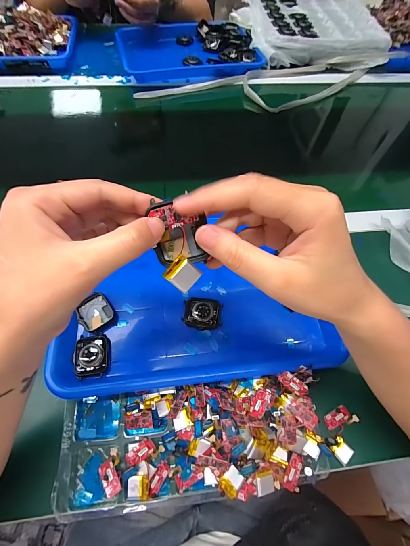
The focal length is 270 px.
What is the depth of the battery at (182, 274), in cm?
17.1
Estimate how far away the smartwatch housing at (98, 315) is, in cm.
31.5
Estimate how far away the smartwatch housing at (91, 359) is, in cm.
29.4
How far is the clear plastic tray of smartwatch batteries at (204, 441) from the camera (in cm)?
26.7
